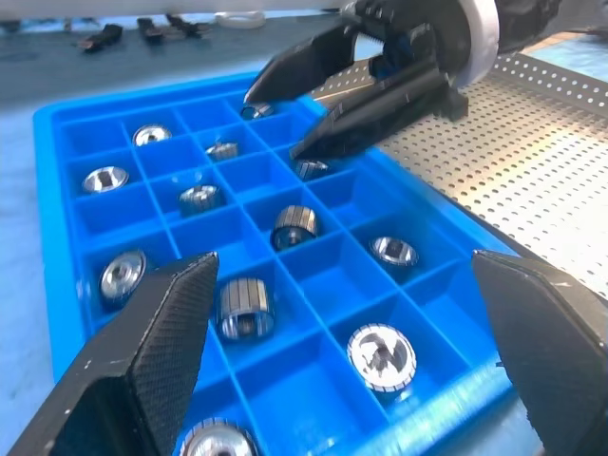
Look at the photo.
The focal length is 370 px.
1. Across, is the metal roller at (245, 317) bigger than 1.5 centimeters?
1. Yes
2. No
1
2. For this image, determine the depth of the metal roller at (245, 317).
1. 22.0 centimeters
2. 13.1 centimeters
1
